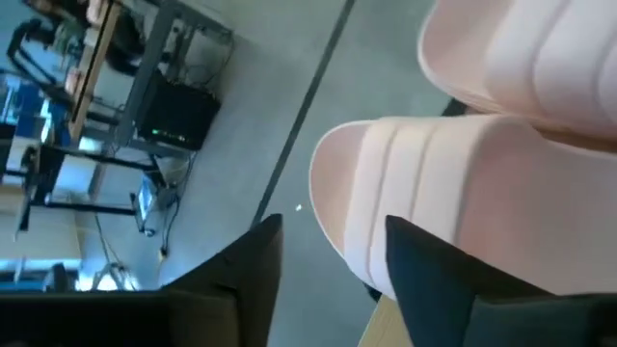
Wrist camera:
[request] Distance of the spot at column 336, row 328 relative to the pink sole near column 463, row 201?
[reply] My estimate is 4.8 feet.
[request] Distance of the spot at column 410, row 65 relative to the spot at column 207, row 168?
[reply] My estimate is 5.8 feet.
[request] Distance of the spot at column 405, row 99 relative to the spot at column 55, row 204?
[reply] My estimate is 10.2 feet.
